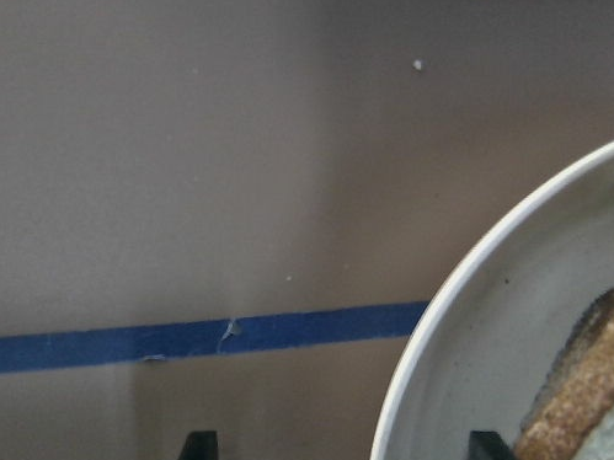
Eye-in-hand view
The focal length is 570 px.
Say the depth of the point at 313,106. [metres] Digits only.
0.153

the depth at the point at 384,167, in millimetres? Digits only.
158

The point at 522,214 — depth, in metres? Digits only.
0.136

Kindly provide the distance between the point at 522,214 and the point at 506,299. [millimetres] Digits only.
36

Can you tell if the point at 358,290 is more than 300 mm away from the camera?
nope

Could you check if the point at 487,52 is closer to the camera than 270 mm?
yep

